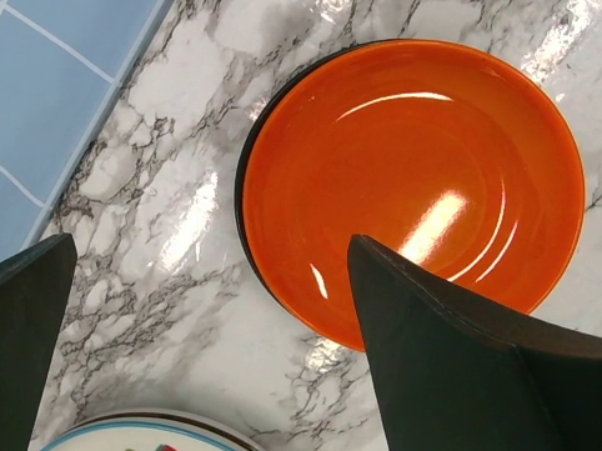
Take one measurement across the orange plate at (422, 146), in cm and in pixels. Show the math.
True span ≈ 15.1 cm
Edges: (240, 225), (576, 149)
Span in pixels = √((576 - 240)² + (225 - 149)²) = 344 px
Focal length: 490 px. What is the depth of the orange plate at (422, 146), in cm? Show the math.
Distance = focal length × true span / span in pixels = 490 × 15.1 / 344 = 21.5 cm
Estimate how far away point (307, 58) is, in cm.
25.2
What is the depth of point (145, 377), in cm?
29.7
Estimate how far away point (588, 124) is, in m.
0.236
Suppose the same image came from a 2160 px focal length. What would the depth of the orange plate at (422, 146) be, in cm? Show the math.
Distance = focal length × true span / span in pixels = 2160 × 15.1 / 344 = 94.8 cm
